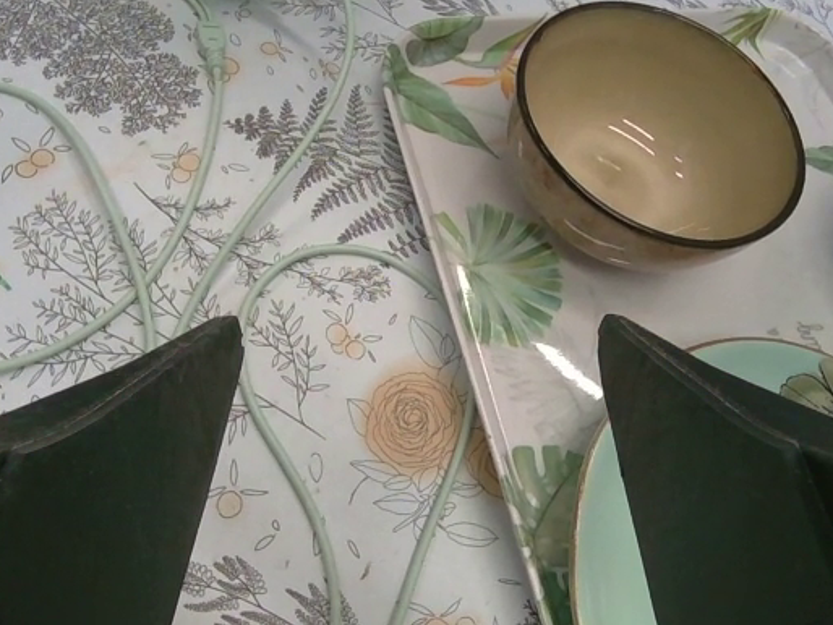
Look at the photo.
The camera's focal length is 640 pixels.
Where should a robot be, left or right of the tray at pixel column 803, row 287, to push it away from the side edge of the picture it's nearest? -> right
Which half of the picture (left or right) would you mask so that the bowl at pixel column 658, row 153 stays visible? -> left
